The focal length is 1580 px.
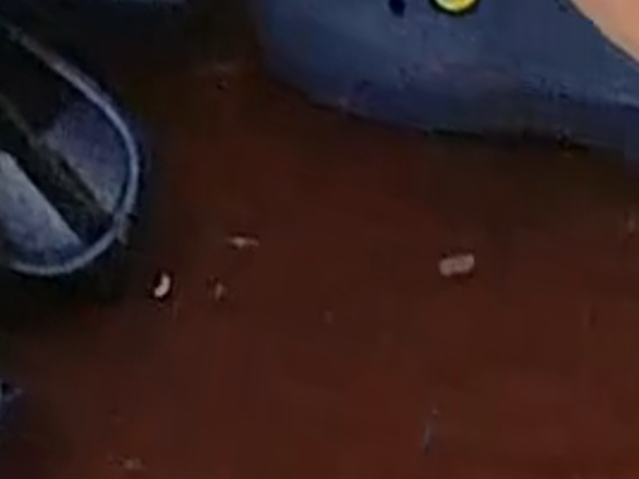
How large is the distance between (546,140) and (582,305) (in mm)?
99

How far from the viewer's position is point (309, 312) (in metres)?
0.691

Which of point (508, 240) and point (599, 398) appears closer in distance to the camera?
point (599, 398)

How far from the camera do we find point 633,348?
0.649 meters

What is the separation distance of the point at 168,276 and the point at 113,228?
34 mm

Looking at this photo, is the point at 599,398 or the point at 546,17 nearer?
the point at 599,398

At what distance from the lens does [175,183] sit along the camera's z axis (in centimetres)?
73.1

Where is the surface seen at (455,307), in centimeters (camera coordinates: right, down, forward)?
(5.9, 3.0, 68.3)

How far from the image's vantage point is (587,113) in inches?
28.28

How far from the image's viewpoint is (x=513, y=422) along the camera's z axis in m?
0.627

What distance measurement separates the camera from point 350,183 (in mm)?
743

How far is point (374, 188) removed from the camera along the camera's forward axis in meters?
0.737

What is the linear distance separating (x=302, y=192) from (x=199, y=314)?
0.082 meters

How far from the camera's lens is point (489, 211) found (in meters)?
0.716

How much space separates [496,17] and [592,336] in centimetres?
16.1

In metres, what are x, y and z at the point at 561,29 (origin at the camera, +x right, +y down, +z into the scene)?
(0.109, -0.095, 0.711)

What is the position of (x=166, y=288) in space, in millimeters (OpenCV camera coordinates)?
(-65, 21, 705)

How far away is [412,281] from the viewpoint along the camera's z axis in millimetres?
700

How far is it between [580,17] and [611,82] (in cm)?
3.3

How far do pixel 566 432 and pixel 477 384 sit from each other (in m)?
0.047
